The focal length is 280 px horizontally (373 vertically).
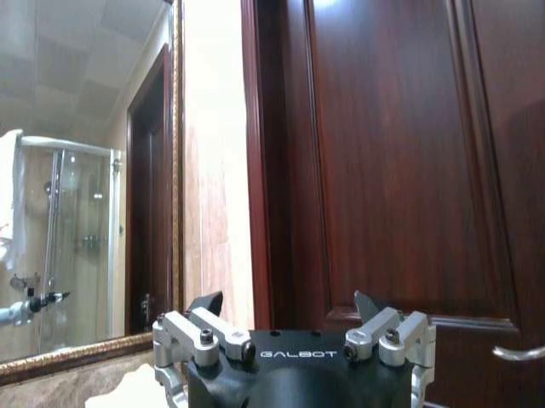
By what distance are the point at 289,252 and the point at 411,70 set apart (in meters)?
0.482

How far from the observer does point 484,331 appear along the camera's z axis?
1.651 feet

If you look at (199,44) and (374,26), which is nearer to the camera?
(374,26)

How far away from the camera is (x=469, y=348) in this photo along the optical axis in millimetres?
518

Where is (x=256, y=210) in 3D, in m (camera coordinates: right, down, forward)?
(-0.060, 0.011, 0.835)

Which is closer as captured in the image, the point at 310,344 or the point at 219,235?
the point at 310,344

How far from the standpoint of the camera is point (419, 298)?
0.593 meters

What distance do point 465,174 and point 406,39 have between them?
0.268 m

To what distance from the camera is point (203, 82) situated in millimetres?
1107

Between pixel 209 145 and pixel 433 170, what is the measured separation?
0.793m

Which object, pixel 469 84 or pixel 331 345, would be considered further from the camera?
pixel 469 84

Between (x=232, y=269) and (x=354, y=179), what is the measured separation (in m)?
0.485

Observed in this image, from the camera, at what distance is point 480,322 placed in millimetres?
509

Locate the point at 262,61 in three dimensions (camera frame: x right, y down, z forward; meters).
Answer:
(-0.045, -0.343, 0.883)

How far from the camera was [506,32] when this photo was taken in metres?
0.504

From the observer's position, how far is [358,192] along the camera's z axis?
71.4 cm

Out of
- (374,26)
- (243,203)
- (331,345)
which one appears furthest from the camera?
(243,203)

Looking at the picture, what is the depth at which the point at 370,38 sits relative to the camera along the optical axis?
2.307 feet

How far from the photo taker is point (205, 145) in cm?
111.2

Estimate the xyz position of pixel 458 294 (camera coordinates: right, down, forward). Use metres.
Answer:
(0.355, 0.131, 0.540)

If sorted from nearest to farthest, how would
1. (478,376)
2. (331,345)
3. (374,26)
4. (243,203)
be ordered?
(331,345) < (478,376) < (374,26) < (243,203)

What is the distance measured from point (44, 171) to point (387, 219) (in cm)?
102.3

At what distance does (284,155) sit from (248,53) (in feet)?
0.863
